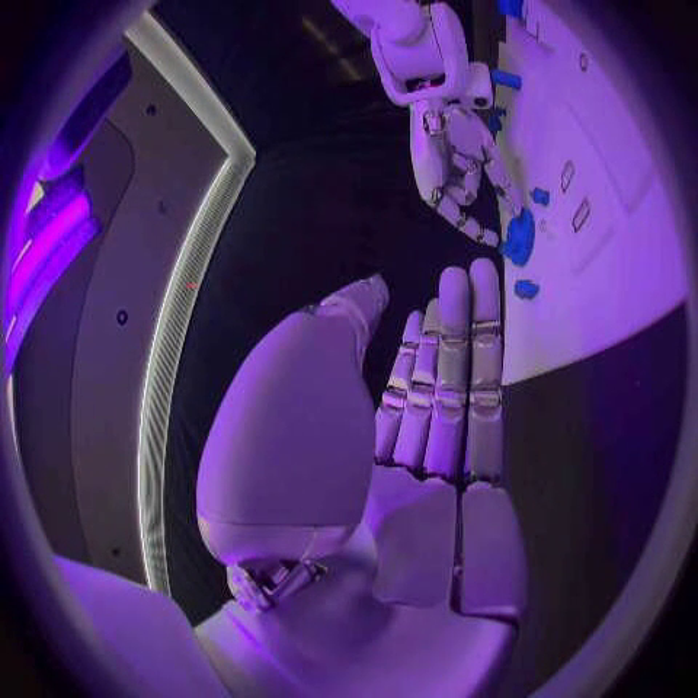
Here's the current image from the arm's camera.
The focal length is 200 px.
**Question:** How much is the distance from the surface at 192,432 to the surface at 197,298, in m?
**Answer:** 0.68 m

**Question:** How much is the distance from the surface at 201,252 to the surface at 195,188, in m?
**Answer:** 0.41 m

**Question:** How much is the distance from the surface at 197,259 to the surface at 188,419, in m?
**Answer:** 0.83 m

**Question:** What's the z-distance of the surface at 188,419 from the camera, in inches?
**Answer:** 34 in

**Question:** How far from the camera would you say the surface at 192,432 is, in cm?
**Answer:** 84 cm

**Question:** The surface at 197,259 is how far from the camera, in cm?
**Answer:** 104 cm

